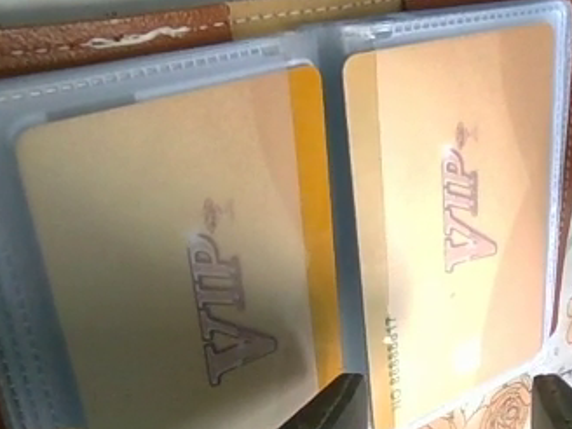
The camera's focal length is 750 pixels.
Distance from the spot at pixel 365,365 to the spot at pixel 60,75?
(a) 8.5 cm (b) 5.1 cm
a
What's the depth to the spot at pixel 60,75?
(a) 4.0 cm (b) 6.6 cm (c) 10.8 cm
c
I need the depth offset of the spot at pixel 525,213 relative to the spot at pixel 84,115, please.
(a) 12.6 cm (b) 3.1 cm (c) 6.2 cm
c
